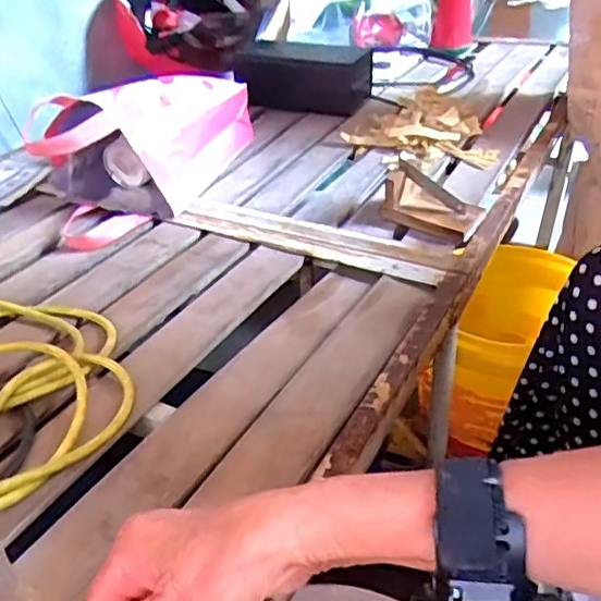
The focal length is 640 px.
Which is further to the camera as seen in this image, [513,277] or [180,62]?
[180,62]

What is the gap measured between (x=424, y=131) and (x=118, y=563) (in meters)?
0.759

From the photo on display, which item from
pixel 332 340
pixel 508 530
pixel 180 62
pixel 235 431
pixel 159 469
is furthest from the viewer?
pixel 180 62

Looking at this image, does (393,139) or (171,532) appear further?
(393,139)

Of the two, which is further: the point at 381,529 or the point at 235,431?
the point at 235,431

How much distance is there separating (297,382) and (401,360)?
0.094m

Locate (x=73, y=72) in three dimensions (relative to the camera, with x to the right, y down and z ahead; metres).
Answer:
(-0.419, -0.421, 1.178)

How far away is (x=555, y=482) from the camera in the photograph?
26.3cm

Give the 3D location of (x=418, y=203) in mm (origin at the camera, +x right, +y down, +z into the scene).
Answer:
(137, -113, 743)

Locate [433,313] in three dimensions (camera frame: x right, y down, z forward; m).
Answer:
(0.128, 0.012, 0.612)

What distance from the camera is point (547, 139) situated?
94.6cm

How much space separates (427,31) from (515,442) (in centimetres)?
97.4

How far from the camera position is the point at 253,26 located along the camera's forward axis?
122.3cm

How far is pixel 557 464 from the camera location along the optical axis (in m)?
0.271

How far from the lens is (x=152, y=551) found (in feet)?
0.904

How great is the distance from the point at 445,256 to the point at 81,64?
0.851 metres

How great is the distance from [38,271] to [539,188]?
1247 mm

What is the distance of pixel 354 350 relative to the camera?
0.564 metres

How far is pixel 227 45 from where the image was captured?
1.111m

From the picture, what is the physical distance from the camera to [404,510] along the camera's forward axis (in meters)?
0.263

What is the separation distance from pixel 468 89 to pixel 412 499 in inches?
40.51

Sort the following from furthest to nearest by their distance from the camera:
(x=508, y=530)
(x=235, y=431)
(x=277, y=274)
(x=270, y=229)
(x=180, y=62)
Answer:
(x=180, y=62) → (x=270, y=229) → (x=277, y=274) → (x=235, y=431) → (x=508, y=530)

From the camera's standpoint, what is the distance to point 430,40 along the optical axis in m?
1.303
